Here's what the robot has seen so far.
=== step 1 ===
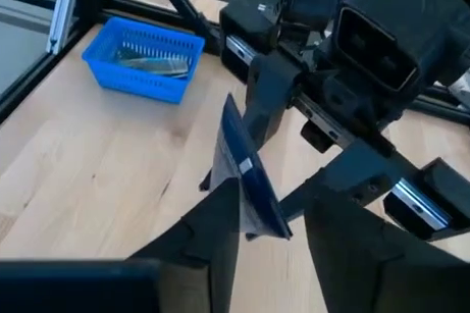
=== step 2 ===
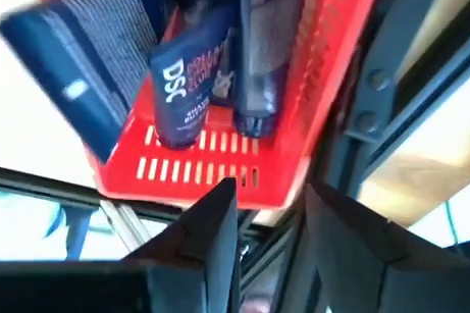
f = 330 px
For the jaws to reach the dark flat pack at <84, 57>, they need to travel 5.0 centimetres to the left, 4.5 centimetres up and 1.2 centimetres back.
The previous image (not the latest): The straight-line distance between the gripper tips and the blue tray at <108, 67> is 41.9 centimetres.
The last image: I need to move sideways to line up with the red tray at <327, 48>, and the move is 2.1 centimetres to the right.
